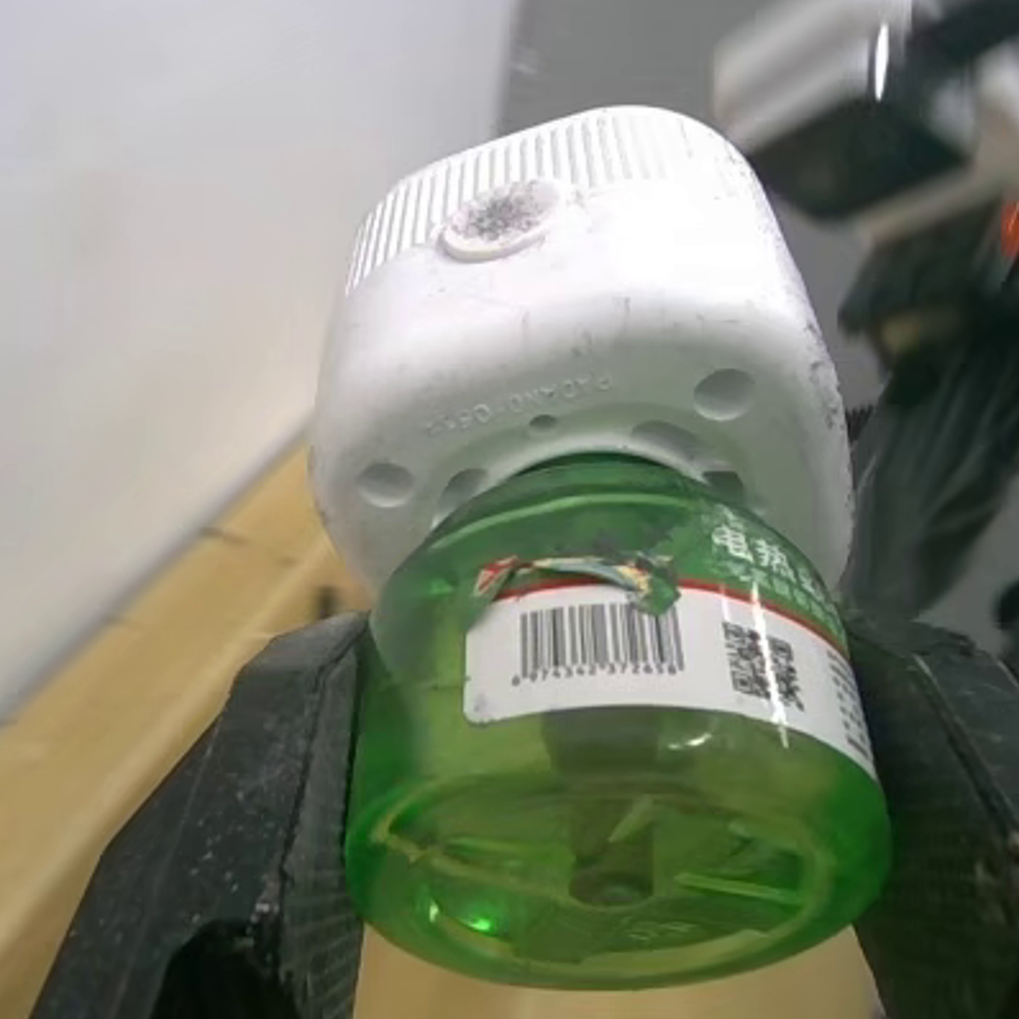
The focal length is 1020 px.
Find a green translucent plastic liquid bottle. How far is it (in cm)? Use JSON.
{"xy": [615, 787], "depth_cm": 6.3}
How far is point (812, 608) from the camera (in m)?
0.074
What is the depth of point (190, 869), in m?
0.061
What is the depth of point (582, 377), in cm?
8.5
